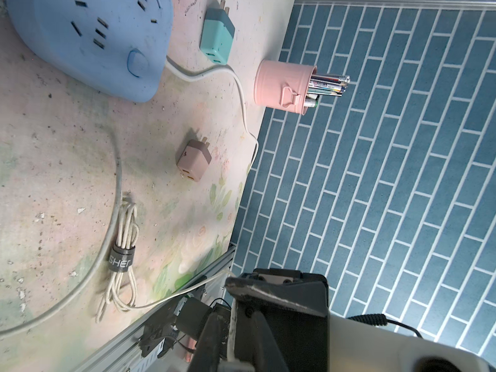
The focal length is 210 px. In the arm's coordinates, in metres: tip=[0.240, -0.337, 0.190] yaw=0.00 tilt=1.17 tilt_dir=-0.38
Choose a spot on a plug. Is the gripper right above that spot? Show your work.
Plug: pixel (218, 28)
Where the gripper would land: (4, 195)
Error right in the picture ≈ 0.256 m
Error up in the picture ≈ 0.047 m
Picture right, in the arm's axes = (cos(yaw), sin(yaw)) = (cos(0.00), sin(0.00)) = (1.000, 0.000)
Picture up, in the arm's axes = (-sin(yaw), cos(yaw)) = (0.000, 1.000)
Move = error right · picture right + error up · picture up = 0.256 · (1.000, 0.000) + 0.047 · (0.000, 1.000) = (0.256, 0.047) m
New position = tip + move = (0.240, -0.337) + (0.256, 0.047) = (0.496, -0.290) m
Distance to move = √(0.256² + 0.047²) = 0.260 m
Lined up (within 0.02 m)? 0.260 ≥ 0.02, so no
